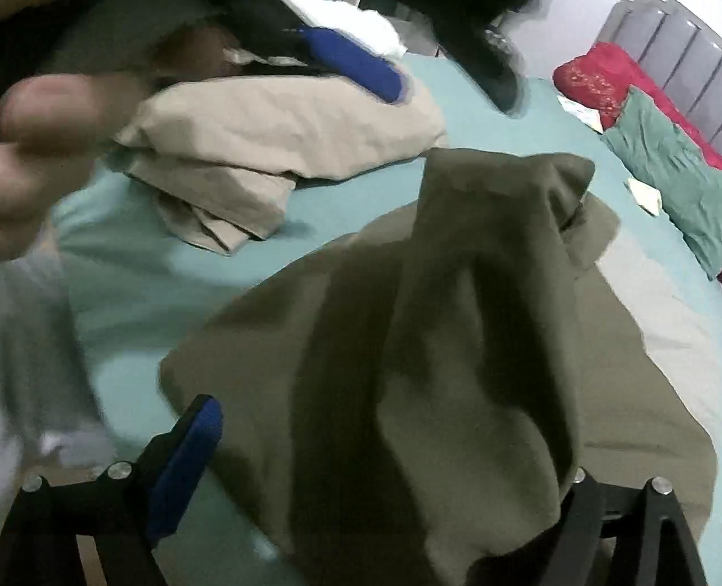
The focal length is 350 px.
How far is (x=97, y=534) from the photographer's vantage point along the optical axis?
43 millimetres

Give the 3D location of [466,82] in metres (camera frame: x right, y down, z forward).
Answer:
(0.245, -0.482, 0.665)

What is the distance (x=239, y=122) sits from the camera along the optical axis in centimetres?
25.4

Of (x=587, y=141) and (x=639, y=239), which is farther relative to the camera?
(x=587, y=141)

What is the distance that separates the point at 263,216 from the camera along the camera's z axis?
24.6 centimetres

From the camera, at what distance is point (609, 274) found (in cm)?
36.6

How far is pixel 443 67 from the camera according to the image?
0.687m

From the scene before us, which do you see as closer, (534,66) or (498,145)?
(498,145)

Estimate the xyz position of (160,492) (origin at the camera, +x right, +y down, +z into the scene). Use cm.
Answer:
(-4.8, 4.8, 6.4)

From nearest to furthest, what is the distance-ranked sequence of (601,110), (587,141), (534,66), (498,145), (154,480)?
(154,480) → (498,145) → (587,141) → (601,110) → (534,66)

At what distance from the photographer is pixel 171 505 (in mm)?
67

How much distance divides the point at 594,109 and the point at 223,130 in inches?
56.14

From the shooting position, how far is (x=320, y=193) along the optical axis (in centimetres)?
28.2

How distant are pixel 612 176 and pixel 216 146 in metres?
0.882

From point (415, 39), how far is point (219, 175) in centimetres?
183.7

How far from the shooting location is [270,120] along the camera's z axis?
268mm

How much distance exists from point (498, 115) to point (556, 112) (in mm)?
517

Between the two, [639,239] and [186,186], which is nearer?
[186,186]

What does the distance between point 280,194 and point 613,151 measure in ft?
3.992

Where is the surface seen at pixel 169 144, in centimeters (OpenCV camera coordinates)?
(-15.5, -12.4, 23.7)

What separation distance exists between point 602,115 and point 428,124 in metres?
1.190

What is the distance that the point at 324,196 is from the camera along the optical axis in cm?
28.0

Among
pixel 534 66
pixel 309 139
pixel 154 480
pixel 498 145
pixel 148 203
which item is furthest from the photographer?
pixel 534 66
